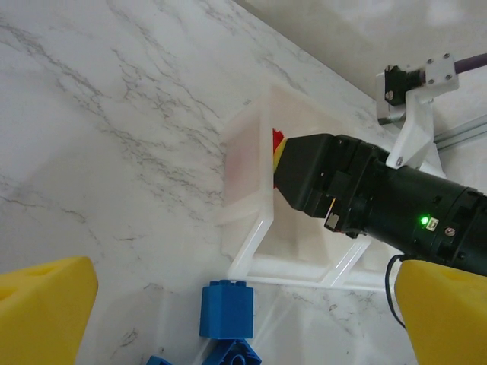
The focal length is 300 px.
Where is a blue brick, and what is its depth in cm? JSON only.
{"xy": [227, 300], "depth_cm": 23.1}
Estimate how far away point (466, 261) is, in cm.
16.0
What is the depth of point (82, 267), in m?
0.087
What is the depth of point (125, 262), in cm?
22.7
